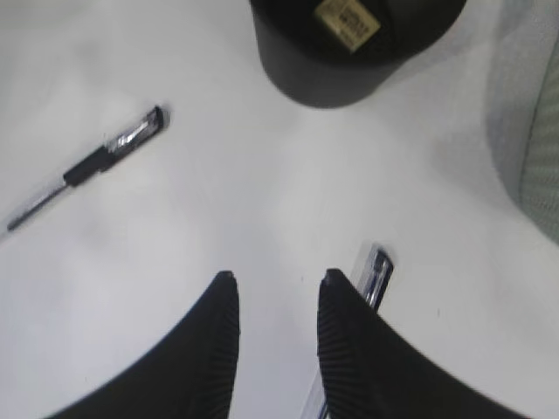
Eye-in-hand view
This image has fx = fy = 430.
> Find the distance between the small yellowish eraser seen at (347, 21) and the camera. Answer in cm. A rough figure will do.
Its depth is about 23 centimetres.
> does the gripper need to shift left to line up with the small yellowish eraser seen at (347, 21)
no
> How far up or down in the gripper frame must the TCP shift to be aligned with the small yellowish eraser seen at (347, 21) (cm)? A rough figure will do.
Should be 6 centimetres up.
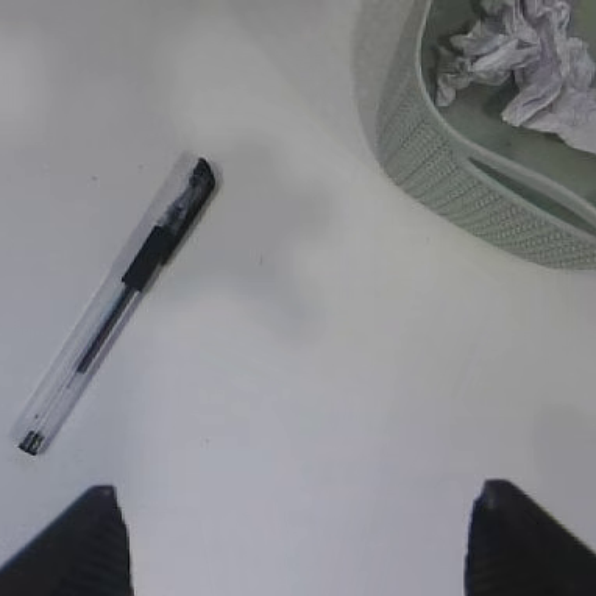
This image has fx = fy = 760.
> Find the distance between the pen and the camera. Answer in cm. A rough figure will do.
Its depth is about 34 centimetres.
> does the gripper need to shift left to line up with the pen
yes
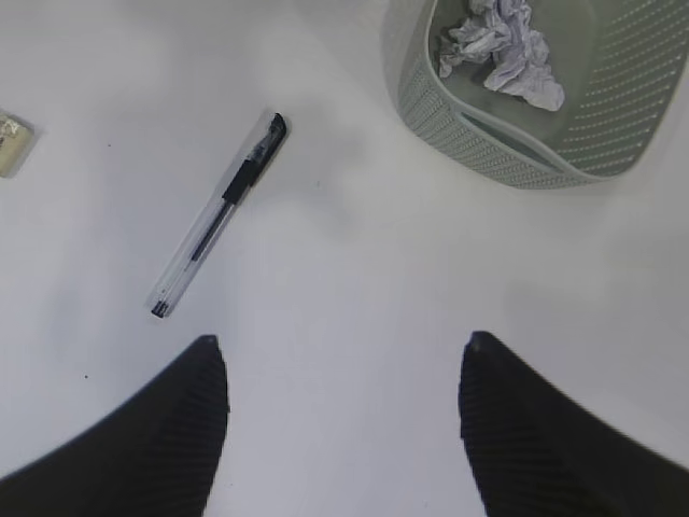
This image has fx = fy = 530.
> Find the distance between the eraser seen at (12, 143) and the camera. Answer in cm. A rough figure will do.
Its depth is about 31 centimetres.
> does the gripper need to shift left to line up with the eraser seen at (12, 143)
yes
